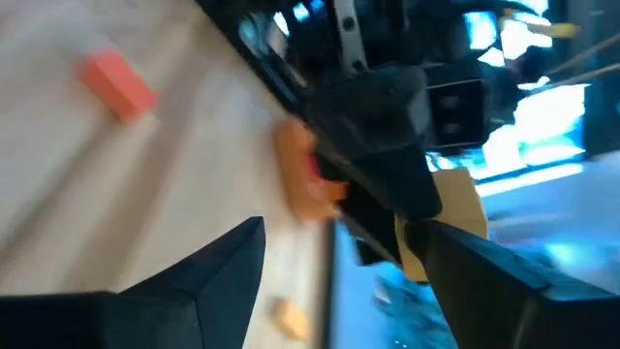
Query: is point x=97, y=199 closer than 0.2 metres to the camera
Format: JSON
Result: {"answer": false}
Query: Depth to point x=320, y=301, please. (in metres) Format: JSON
Result: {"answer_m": 0.517}
Query: what is distance between point x=508, y=255 and point x=252, y=35
(in metres) Format: JSON
Result: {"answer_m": 0.519}
Query: point x=166, y=282 or point x=168, y=64 nearer to camera
Format: JSON
Result: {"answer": "point x=166, y=282"}
Query: Point x=468, y=109 and point x=508, y=255: which of them is farther from the lens? Format: JSON
Result: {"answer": "point x=468, y=109"}
Query: Point x=252, y=35 is how far from the camera (metres)? Format: JSON
Result: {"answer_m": 0.507}
